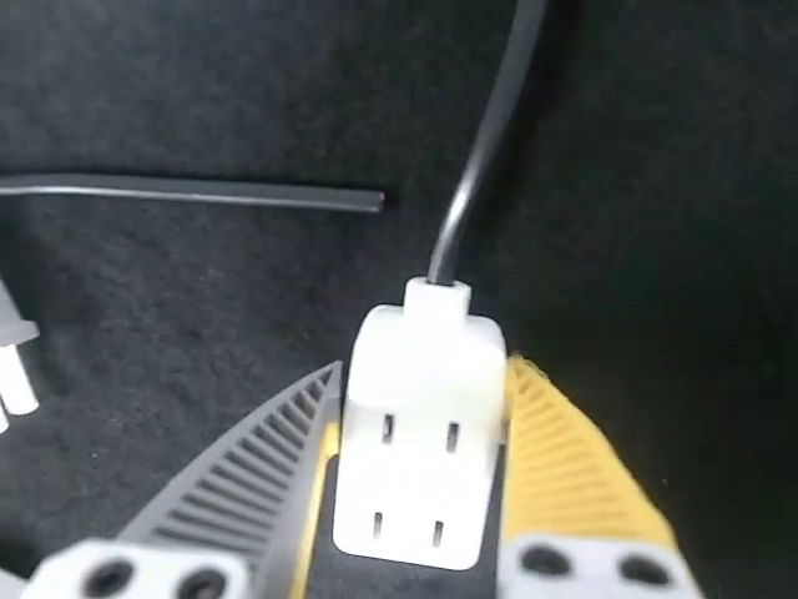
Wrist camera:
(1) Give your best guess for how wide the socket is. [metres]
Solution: 0.030 meters
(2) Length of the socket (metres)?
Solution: 0.055 meters
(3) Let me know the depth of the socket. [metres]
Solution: 0.107 meters
